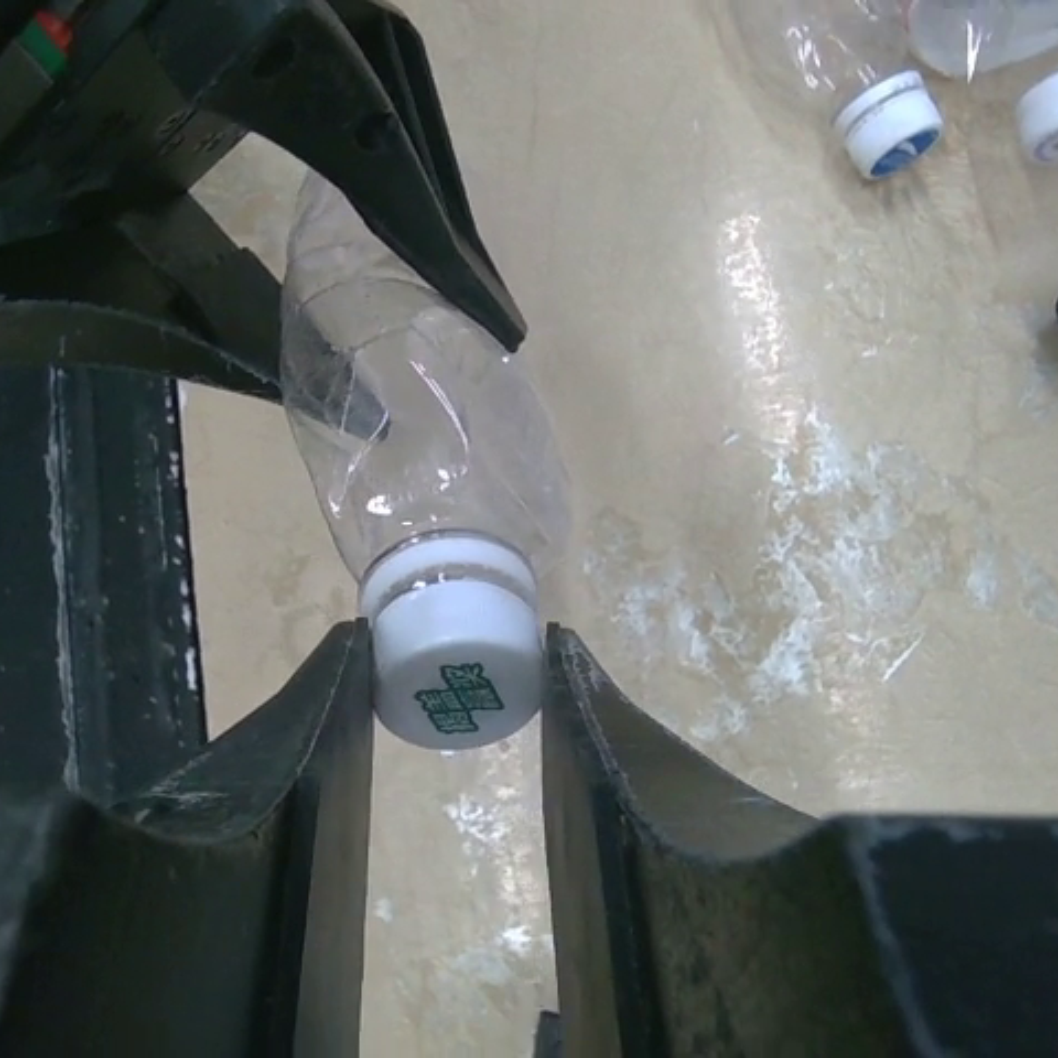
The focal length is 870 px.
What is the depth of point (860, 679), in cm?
30.7
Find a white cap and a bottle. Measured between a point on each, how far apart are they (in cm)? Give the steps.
White cap: at (889, 126), depth ≈ 30.3 cm
Bottle: at (424, 439), depth ≈ 15.9 cm
Difference in the image plane ≈ 20.2 cm
Depth difference = 30.3 - 15.9 = 14.4 cm
Distance = √(difference in the image plane² + depth difference²) = √(20.2² + 14.4²) = 24.8 cm
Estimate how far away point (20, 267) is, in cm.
15.0
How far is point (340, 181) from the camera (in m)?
0.160
